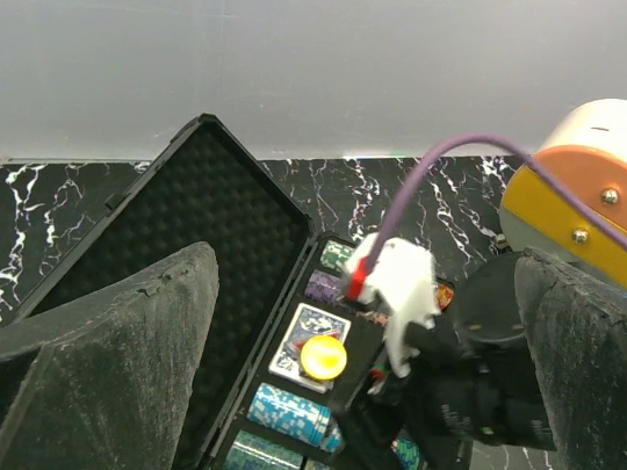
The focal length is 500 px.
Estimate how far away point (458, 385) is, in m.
0.297
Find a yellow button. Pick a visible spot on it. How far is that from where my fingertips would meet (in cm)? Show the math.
Where the fingertips would meet: pixel (365, 256), depth ≈ 14.9 cm
Yellow button: pixel (322, 353), depth ≈ 54.4 cm
Forward = object depth - fingertip depth = 54.4 - 14.9 = 39.5 cm
Right of the fingertips ≈ -5.3 cm
Down from the fingertips ≈ 15.3 cm
Straight-line distance = √(forward² + right² + down²) = √(39.5² + (-5.3)² + 15.3²) = 42.7 cm
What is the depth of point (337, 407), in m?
0.292
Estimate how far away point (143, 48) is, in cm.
64.9
